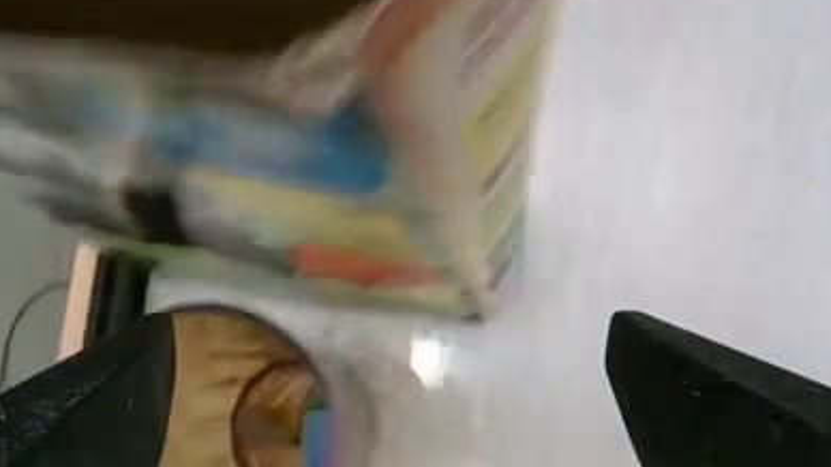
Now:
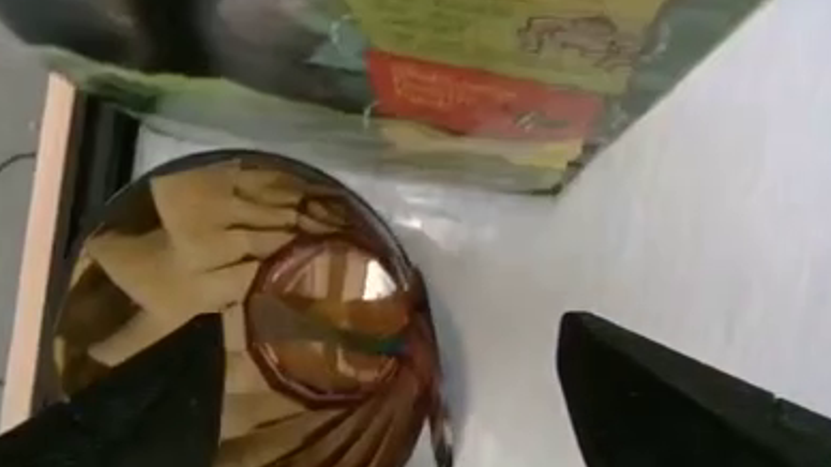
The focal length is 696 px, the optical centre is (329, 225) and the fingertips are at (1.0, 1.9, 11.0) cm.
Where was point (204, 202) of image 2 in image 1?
[187, 337]
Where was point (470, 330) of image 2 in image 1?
[410, 431]
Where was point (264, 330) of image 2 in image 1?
[248, 440]
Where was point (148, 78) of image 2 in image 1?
[151, 245]
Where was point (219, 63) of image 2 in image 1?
[195, 242]
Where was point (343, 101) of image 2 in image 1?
[281, 265]
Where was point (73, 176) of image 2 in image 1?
[97, 308]
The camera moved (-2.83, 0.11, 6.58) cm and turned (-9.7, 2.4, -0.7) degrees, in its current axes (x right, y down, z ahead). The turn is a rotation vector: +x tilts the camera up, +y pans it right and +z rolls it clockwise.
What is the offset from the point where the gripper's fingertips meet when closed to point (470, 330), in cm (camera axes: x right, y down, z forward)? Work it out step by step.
Match in image 1: (410, 431)
Lens distortion: small
Without the rotation = (410, 431) rotated by (9.7, -2.4, 0.7) degrees = (377, 308)
Parallax in x = 377 - 470 = -93 px
Pixels from centre = 377 - 329 = 48 px
Depth = (focal length * move right - pixels from centre * move ahead) / parallax = (696 * (-2.83) - 48 * 6.58) / (-93) = (-1969.68 - 315.84) / (-93) = -2285.52 / (-93) = 24.6 cm
Right of the camera = (x - centre x) * depth / focal length = (470 - 329) * 24.6 / 696 = 5.0 cm
Down from the camera = (y - centre y) * depth / focal length = (330 - 225) * 24.6 / 696 = 3.7 cm
Offset = (right, down, depth) - fingertips = (5.0, 3.7, 24.6) - (1.0, 1.9, 11.0) = (4.0, 1.8, 13.6) cm
Is that point where the fingertips would close? no
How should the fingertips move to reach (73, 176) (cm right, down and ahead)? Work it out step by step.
Match in image 1: (97, 308)
Lens distortion: small, but the parallax is too slight for a reliable depth
Estimated depth ≈ 27.2 cm
Right of the camera = (x - centre x) * depth / focal length = (73 - 329) * 27.2 / 696 = -10.0 cm
Down from the camera = (y - centre y) * depth / focal length = (176 - 225) * 27.2 / 696 = -1.9 cm
Offset = (right, down, depth) - fingertips = (-10.0, -1.9, 27.2) - (1.0, 1.9, 11.0) = (-11.0, -3.8, 16.2) cm
Is that point where the fingertips would close? no
